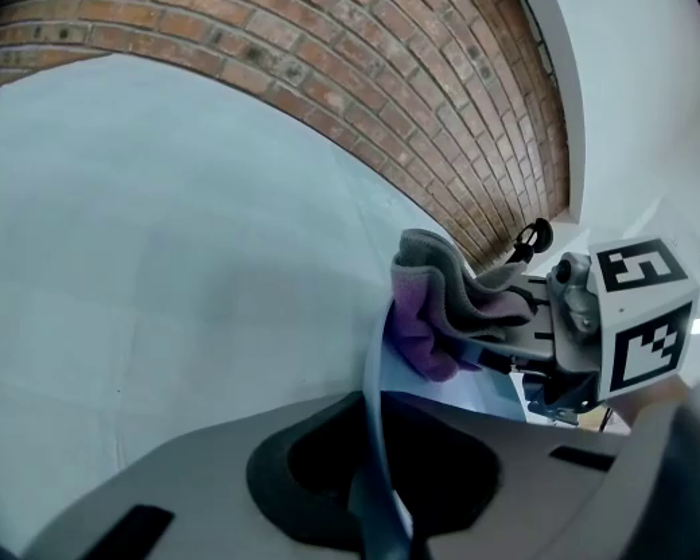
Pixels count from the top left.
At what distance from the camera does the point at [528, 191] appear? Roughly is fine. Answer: 0.71m.
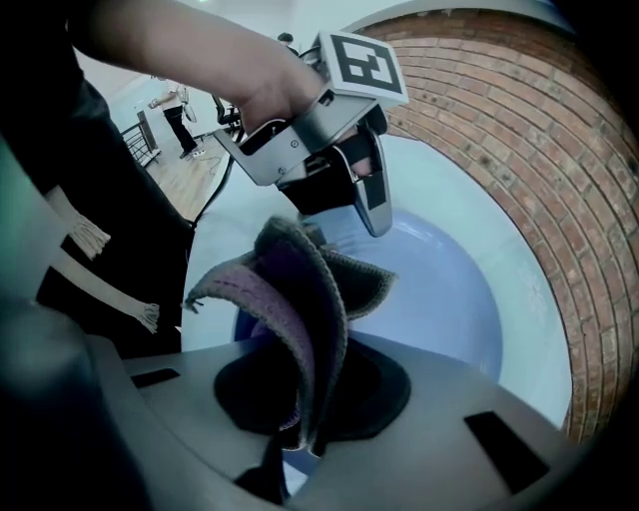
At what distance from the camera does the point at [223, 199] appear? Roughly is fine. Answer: 0.19m.
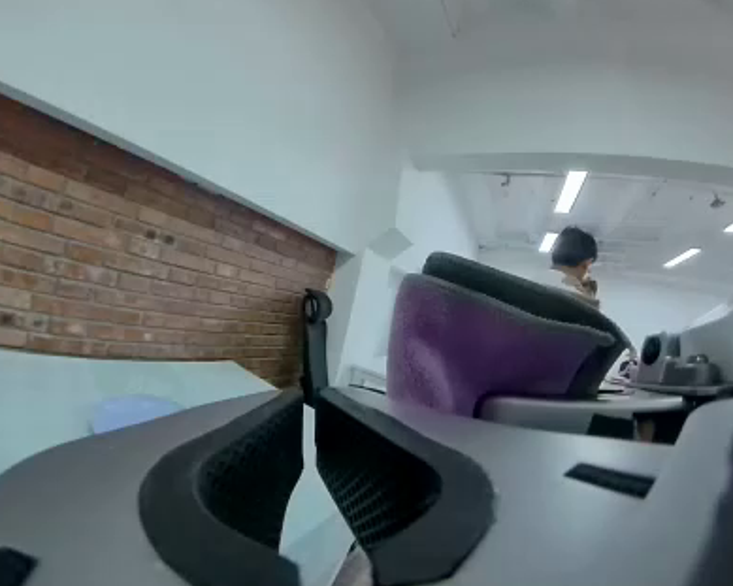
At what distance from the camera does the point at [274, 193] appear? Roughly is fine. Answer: 1.05m.
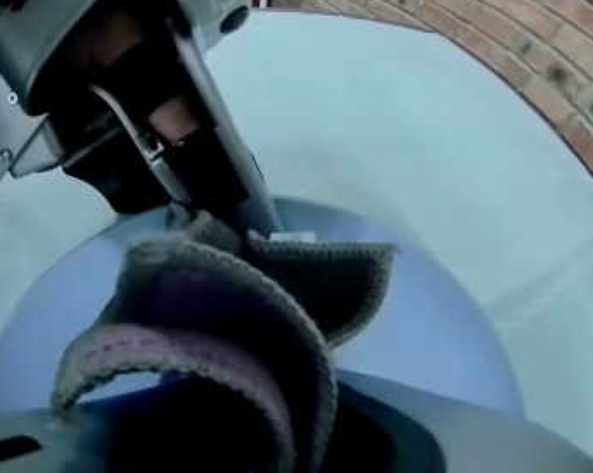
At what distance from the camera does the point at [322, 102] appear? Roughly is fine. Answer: 0.24m.
